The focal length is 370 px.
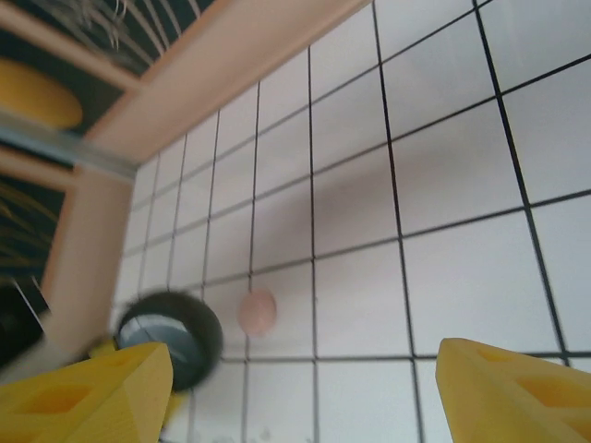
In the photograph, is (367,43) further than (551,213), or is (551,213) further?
(367,43)

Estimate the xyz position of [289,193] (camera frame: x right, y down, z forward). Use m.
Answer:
(-0.007, -0.038, 0.439)

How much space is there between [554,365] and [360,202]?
11.62 inches

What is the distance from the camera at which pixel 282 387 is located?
1.203ft

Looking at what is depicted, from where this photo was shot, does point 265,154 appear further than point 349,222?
Yes

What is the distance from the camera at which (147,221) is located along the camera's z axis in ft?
2.29

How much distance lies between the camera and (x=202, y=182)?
1.938 ft

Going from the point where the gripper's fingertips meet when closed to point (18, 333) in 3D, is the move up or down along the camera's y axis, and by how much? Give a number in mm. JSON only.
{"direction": "down", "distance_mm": 22}

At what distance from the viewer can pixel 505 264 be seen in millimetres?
260

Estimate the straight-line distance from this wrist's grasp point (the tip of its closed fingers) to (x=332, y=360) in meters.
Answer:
0.26

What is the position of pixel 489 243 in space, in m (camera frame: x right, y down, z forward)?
(0.145, 0.013, 0.271)

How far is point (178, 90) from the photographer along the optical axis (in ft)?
2.06

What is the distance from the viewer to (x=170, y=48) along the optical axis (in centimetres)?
54.3

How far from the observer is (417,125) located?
0.34 meters

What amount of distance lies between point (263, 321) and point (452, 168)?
0.24 m

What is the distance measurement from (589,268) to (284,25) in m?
0.46

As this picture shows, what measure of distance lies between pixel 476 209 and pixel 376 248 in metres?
0.09

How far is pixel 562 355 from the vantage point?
224 mm

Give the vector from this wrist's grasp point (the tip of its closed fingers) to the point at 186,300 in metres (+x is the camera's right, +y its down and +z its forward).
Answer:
(-0.052, 0.000, 0.073)

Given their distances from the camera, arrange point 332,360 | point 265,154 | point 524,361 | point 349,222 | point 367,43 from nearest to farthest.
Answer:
point 524,361 → point 332,360 → point 349,222 → point 367,43 → point 265,154

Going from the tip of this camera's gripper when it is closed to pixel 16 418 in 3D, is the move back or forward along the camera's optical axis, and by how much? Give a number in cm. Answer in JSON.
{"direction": "back", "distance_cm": 3.3}

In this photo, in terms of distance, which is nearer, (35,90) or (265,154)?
(265,154)

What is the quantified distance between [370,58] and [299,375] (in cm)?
34.7

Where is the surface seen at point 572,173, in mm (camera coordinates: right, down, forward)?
(189, -36, 247)

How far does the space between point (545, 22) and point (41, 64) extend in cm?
67.6

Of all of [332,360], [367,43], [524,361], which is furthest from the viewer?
[367,43]

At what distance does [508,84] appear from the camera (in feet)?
0.96
